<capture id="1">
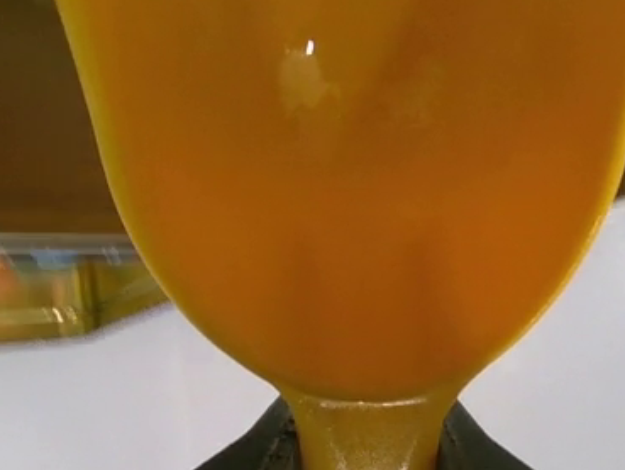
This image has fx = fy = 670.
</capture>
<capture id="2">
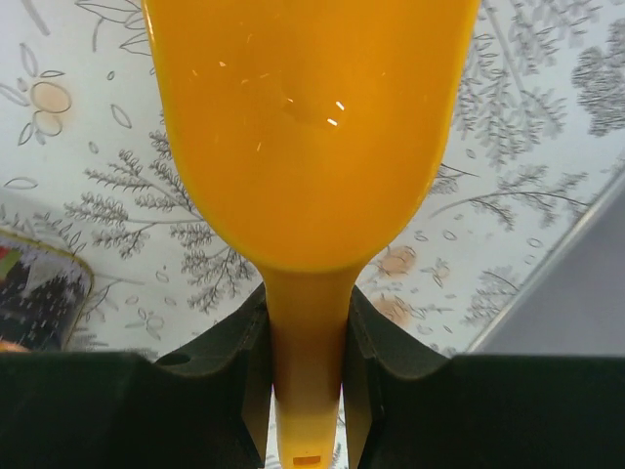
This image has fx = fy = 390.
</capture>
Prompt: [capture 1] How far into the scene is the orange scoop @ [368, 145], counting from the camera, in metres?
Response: 0.080 m

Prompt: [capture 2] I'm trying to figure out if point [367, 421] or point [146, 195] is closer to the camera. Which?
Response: point [367, 421]

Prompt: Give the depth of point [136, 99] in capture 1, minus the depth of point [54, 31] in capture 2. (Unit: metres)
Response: -0.054 m

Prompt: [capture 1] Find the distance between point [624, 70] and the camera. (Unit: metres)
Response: 0.076 m

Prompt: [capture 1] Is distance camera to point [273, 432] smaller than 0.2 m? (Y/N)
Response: Y

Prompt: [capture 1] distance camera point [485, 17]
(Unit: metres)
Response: 0.073 m

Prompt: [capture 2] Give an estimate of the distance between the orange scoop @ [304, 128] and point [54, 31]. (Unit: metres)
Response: 0.115 m

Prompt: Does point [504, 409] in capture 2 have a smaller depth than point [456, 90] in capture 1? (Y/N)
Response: Y

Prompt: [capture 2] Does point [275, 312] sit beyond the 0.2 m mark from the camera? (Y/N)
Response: N

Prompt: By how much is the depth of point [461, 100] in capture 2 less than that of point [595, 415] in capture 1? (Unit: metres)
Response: 0.374 m

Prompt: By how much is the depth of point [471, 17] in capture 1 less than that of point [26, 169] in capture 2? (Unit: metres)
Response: 0.080 m

